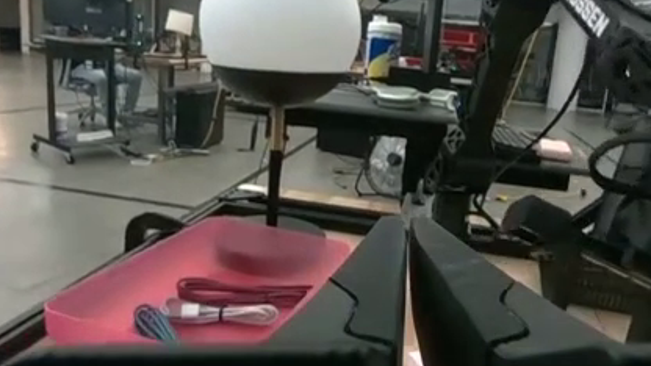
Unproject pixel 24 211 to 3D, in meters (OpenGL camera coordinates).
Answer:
(-1.769, -0.165, -3.115)

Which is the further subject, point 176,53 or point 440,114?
point 176,53

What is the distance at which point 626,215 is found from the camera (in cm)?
36.6

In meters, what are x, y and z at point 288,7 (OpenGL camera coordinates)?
(-0.045, 0.221, -0.628)

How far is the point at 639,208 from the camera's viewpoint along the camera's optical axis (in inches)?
14.17

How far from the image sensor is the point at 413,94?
127.8 centimetres

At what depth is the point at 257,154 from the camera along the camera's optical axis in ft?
14.555

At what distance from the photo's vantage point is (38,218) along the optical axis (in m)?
3.054

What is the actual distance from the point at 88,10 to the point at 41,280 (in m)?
2.568

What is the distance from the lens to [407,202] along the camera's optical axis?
3.022ft

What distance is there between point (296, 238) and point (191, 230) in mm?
135

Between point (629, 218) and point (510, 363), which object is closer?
point (510, 363)

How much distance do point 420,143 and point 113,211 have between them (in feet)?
8.295

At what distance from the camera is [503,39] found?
0.634m

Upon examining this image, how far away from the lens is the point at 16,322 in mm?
527

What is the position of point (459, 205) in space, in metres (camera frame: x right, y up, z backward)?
(0.214, -0.036, -0.796)

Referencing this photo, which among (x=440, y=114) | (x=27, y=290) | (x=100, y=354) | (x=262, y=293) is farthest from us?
(x=27, y=290)

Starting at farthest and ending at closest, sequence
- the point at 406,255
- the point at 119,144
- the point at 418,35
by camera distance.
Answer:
the point at 119,144, the point at 418,35, the point at 406,255

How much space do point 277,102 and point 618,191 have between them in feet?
1.440

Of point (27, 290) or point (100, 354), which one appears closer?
point (100, 354)

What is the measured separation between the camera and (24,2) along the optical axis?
220.36 inches

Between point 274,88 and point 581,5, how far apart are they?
0.372 metres

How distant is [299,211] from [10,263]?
2.208 metres
